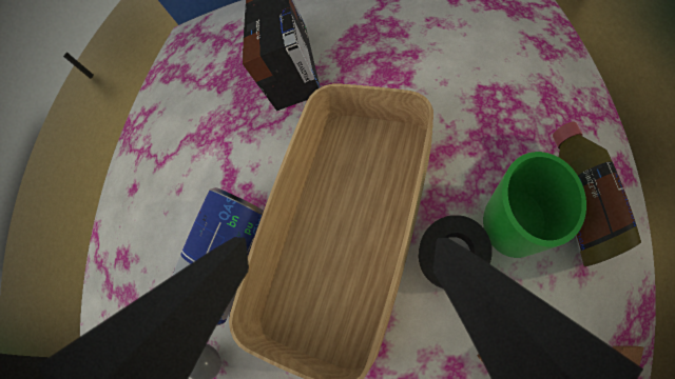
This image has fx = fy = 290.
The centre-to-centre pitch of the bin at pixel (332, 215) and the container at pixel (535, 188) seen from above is 16.0 cm.
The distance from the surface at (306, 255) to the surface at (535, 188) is 22.2 cm.
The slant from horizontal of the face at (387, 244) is 0 deg.
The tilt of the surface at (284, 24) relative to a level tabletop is 0 deg.
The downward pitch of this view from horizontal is 65 deg.
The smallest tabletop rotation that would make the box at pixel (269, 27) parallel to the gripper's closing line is 78 deg.
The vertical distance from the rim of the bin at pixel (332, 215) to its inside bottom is 5.1 cm.
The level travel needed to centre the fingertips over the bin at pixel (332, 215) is 5.0 cm.
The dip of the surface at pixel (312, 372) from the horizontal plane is 89 deg.
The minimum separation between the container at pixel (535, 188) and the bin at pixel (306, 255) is 6.0 cm.
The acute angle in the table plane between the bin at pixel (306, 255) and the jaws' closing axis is 73 deg.
